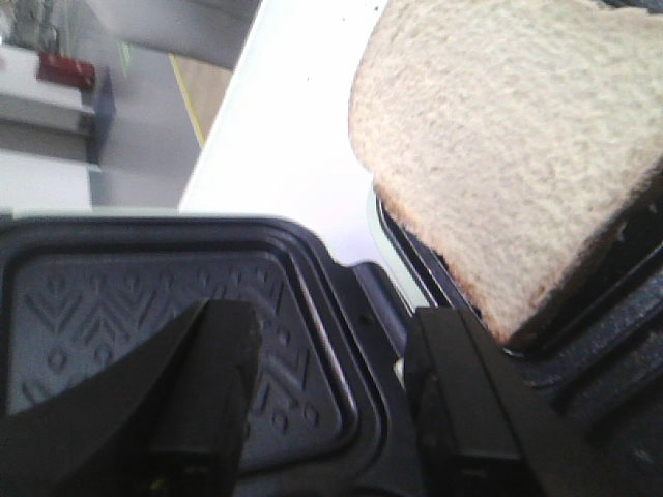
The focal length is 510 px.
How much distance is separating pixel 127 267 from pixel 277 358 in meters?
0.07

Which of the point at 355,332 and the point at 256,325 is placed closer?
the point at 256,325

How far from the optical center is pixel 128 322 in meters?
0.17

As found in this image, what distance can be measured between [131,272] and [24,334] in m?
0.04

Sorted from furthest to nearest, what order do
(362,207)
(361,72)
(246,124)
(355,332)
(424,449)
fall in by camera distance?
(246,124)
(362,207)
(361,72)
(355,332)
(424,449)

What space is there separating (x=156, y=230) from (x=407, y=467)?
5.03 inches

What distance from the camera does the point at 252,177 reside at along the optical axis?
19.41 inches

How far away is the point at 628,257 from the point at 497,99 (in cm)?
7.6

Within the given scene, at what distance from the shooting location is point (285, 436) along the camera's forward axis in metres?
0.16

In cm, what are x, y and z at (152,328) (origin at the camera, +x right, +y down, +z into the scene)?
(-6.2, 3.6, 17.6)

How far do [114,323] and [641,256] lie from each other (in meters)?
0.17

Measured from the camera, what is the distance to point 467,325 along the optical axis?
0.348 ft

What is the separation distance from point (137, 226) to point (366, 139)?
114 mm

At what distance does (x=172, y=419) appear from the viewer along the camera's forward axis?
7.9 centimetres

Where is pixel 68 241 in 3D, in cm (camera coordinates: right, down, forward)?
(-9.7, 0.6, 18.8)

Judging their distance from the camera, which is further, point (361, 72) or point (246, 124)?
point (246, 124)

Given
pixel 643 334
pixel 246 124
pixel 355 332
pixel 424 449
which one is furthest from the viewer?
pixel 246 124

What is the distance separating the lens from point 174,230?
207 mm

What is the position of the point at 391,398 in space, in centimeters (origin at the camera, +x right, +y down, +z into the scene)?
(2.1, 6.2, 18.3)

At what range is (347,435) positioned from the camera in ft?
0.55

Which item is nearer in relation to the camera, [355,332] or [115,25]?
[355,332]

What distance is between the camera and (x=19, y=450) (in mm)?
62

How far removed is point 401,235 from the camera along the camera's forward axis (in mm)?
227
